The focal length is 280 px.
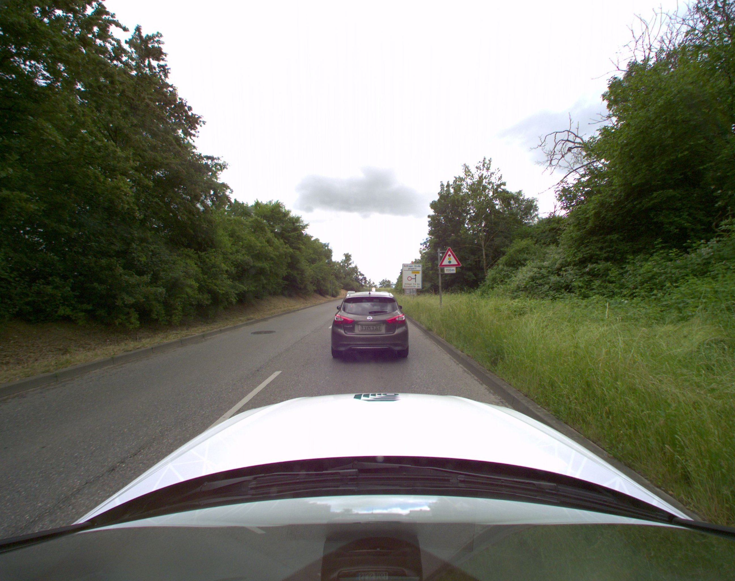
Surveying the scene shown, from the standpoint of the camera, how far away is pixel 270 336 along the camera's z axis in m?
9.20

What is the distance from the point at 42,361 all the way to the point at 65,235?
322 centimetres

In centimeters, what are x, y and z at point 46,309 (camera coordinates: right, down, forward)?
(-803, 49, 677)

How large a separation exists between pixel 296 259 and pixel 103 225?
1804 centimetres

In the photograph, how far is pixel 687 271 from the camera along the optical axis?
836 centimetres

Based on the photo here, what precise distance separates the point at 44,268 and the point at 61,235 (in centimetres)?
95

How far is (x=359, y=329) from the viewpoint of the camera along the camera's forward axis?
5900mm

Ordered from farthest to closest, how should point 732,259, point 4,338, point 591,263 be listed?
point 591,263, point 732,259, point 4,338

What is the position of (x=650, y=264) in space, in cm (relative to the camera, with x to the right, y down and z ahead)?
(1061, -92, 1051)

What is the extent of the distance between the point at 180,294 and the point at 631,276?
53.8 ft

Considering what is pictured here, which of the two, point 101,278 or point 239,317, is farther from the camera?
point 239,317

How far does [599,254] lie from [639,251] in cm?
143

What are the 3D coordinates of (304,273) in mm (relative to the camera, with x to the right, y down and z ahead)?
(-6887, -1516, 27853)

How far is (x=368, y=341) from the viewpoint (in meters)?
5.82

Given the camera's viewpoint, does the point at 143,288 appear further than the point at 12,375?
Yes

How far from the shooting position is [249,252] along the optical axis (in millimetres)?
14738

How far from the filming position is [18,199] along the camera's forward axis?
4.88m

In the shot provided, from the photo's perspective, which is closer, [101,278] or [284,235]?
[101,278]

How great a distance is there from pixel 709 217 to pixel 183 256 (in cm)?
1977

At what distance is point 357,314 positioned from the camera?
5.97 meters

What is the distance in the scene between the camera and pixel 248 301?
17641 millimetres

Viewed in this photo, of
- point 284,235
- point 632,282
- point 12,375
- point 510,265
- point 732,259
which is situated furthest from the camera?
point 284,235

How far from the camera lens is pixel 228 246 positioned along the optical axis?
510 inches
